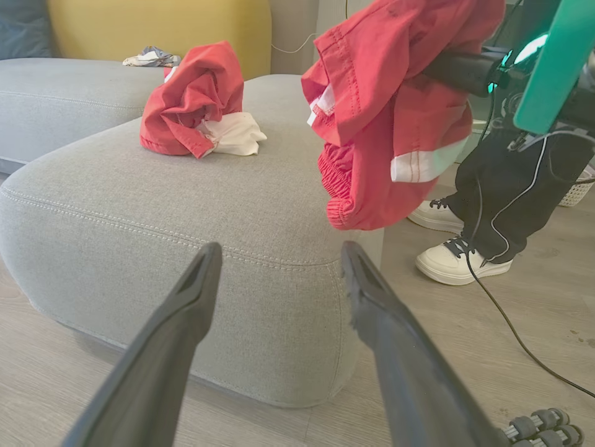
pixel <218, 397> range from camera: 20.4 in
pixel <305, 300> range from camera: 12.6 in
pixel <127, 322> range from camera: 15.8 in
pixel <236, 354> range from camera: 14.4 in
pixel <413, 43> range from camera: 7.2 in
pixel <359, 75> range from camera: 7.3 in
